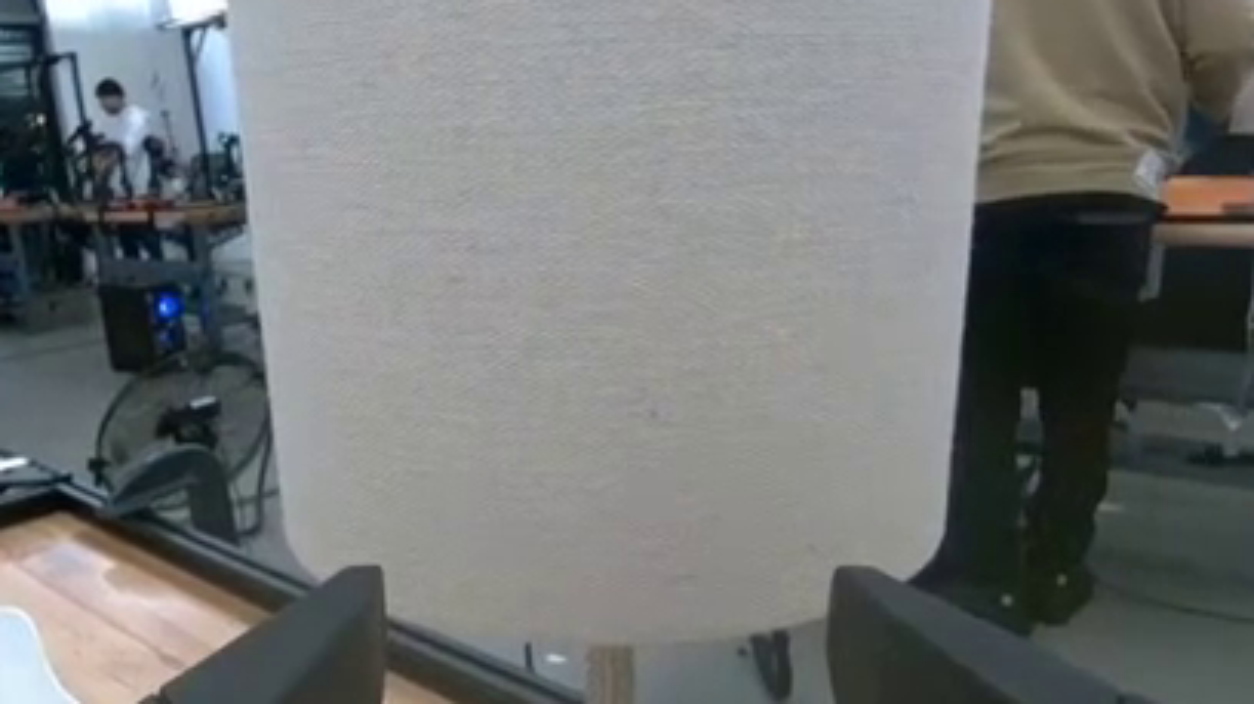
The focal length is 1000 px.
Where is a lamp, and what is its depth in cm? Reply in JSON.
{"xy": [613, 90], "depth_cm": 17.1}
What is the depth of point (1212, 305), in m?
2.037
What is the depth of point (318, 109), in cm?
18.2
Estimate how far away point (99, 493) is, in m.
0.695
